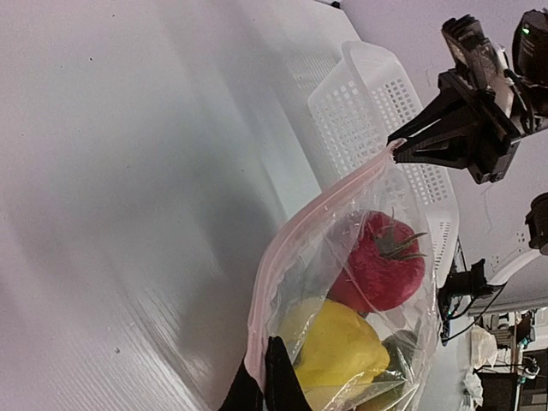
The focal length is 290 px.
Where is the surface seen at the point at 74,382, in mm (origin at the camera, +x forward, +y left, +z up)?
(145, 134, -127)

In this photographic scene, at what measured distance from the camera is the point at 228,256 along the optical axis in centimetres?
25.8

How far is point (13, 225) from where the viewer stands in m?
0.146

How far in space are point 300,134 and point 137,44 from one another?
22.8 centimetres

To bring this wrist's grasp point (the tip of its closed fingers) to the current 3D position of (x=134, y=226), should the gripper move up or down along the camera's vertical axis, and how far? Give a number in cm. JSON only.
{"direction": "up", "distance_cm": 3.3}

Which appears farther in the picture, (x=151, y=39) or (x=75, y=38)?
(x=151, y=39)

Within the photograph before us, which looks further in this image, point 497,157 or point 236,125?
point 236,125

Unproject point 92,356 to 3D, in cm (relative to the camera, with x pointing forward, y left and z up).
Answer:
(16.0, 12.3, -11.0)

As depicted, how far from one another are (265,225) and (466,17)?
25.8 cm

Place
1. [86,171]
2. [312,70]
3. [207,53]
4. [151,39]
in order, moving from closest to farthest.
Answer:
[86,171], [151,39], [207,53], [312,70]

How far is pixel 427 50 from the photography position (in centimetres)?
59.6

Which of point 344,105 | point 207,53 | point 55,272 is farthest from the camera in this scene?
point 344,105

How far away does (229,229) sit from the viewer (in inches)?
10.45

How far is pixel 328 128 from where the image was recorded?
0.378 m

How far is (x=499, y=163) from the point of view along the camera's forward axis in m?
0.194

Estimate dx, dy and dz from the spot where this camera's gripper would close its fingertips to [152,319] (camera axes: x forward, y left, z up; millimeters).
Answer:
(105, 86, -38)

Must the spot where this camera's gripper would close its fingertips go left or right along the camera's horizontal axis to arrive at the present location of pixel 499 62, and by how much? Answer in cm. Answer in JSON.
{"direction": "right", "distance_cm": 16.8}

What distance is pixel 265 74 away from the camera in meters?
0.355

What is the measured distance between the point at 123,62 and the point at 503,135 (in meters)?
0.337

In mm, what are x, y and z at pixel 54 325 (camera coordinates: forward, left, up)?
(149, 144, -85)

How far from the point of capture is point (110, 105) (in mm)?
214

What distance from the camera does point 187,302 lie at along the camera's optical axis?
22.1cm

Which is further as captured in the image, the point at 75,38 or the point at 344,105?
the point at 344,105

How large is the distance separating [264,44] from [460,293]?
27.49 inches

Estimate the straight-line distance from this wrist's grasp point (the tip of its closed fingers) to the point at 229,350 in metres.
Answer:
0.165

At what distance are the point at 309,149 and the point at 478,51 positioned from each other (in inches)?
9.88

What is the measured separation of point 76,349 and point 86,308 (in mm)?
32
